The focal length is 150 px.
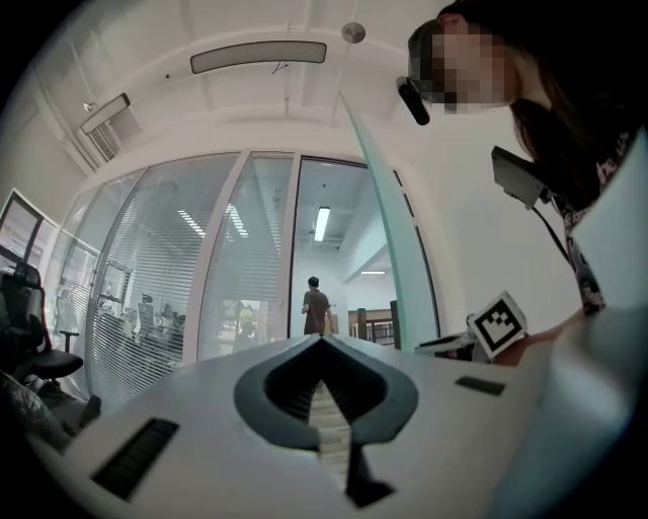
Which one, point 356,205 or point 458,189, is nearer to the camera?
point 458,189

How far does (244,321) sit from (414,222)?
128.2 cm

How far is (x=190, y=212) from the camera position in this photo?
2.620 feet

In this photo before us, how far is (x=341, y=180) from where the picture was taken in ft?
9.375

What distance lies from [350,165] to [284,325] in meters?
1.326

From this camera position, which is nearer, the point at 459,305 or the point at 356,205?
the point at 459,305

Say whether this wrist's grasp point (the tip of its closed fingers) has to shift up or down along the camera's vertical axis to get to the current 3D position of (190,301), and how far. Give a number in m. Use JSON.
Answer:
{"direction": "down", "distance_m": 0.163}

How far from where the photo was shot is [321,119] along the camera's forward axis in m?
1.470

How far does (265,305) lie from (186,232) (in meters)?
0.679

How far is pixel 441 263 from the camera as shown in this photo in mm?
929

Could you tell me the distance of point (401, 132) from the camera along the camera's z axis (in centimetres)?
155.8

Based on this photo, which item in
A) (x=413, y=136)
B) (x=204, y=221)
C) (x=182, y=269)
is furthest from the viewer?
(x=413, y=136)

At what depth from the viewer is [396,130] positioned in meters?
1.676

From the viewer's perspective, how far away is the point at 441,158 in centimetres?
101.4

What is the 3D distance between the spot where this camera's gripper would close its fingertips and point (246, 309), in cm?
70.9

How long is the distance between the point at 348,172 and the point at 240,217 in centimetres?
252.8

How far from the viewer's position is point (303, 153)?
3.712 feet

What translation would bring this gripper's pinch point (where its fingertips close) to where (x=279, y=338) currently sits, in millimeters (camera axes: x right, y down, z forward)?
(-207, 315, 540)

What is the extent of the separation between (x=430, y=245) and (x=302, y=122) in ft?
5.952

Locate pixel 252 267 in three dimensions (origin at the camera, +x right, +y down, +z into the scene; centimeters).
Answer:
(-36.6, 4.3, 75.4)

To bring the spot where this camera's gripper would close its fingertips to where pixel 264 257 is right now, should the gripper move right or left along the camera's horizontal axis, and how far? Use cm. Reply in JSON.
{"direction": "left", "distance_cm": 31.7}

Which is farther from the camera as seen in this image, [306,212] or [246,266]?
[306,212]

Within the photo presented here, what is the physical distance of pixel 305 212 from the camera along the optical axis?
11.826ft

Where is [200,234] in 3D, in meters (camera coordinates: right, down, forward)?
(-0.718, -0.142, 0.756)

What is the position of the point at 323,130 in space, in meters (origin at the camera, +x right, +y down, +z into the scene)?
(0.006, -1.372, 1.348)

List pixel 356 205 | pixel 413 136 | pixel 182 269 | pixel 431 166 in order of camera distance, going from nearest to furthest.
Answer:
pixel 182 269 → pixel 431 166 → pixel 413 136 → pixel 356 205

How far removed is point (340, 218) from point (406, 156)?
2.447 meters
